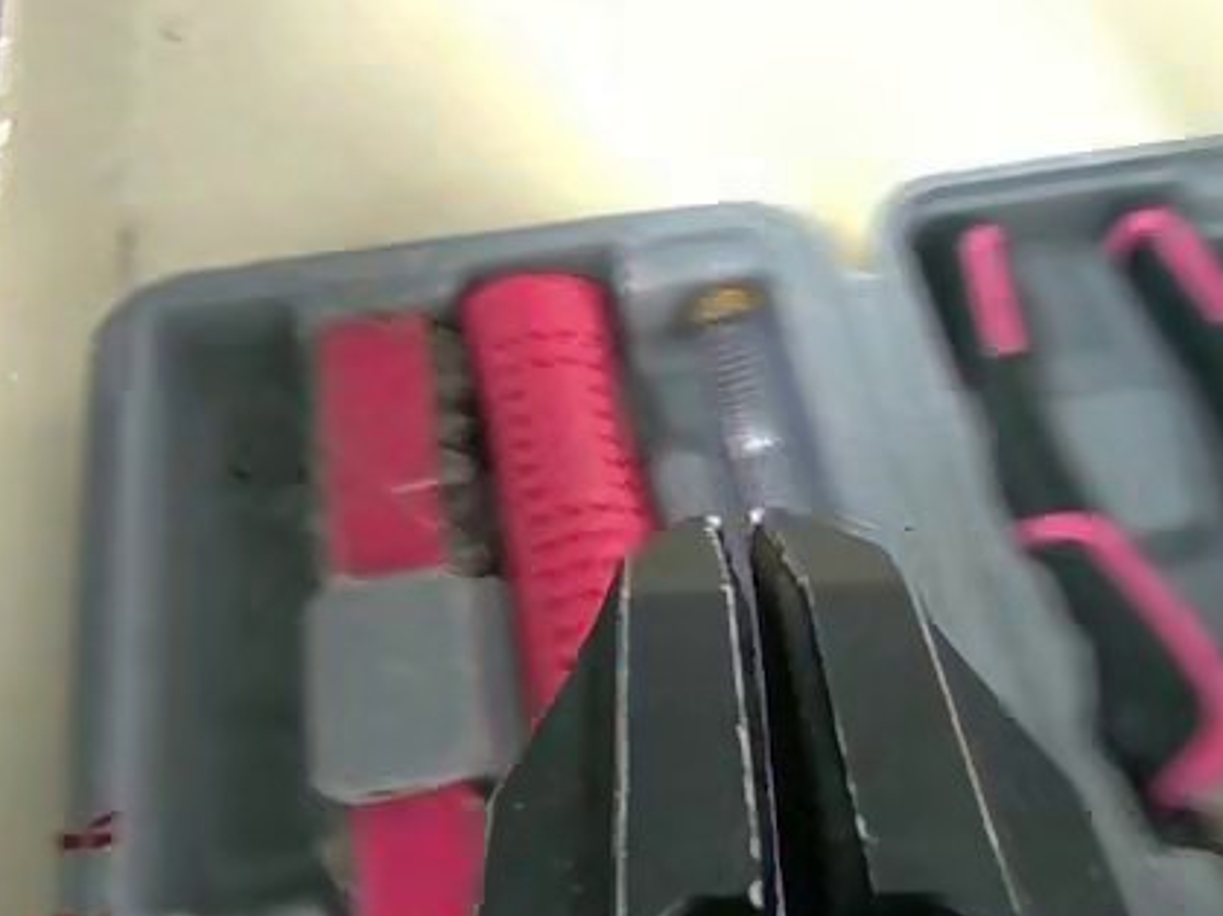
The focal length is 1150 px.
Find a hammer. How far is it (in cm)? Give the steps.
Position in the image: (556, 424)
Opposite edges: (497, 506), (641, 482)
Size in the image = √((641 − 497)² + (506 − 482)²) = 146 px
True size ≈ 2.1 cm
Distance = focal length × true size / size in the image = 1150 × 2.1 / 146 = 16.5 cm
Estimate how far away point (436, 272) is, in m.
0.189
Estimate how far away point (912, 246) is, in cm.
19.4
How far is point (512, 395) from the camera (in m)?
0.173
